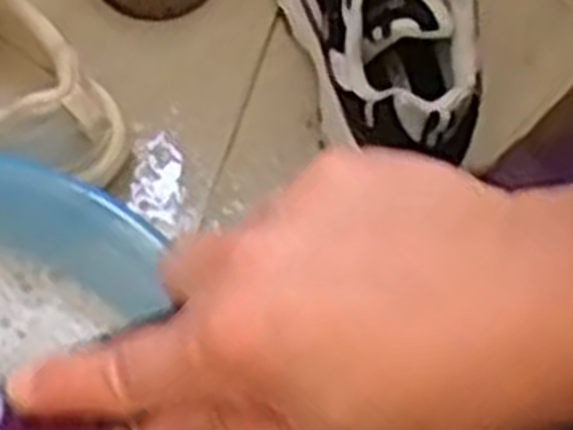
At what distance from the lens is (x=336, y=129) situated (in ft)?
2.50

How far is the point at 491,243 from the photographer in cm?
31.5

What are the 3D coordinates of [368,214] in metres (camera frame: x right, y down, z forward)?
(0.022, 0.000, 0.324)

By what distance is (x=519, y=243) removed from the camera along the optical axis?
12.21 inches

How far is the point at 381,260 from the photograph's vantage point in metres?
0.31

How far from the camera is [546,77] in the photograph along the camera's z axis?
2.688 feet

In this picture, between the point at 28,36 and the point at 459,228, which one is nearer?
the point at 459,228

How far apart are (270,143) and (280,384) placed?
19.46 inches

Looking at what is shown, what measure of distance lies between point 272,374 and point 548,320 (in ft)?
0.23

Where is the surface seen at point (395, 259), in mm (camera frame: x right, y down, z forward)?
(28, 11, 312)

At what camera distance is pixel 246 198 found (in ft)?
2.60

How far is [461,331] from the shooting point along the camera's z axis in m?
0.30

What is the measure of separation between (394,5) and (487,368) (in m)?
0.47

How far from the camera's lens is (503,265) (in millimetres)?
307

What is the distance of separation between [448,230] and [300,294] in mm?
44

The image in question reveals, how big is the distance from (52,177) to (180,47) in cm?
23.5

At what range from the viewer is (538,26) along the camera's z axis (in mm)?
838

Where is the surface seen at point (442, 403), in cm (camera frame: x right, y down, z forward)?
(3.9, 4.7, 30.5)

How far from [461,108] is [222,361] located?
40.0 centimetres
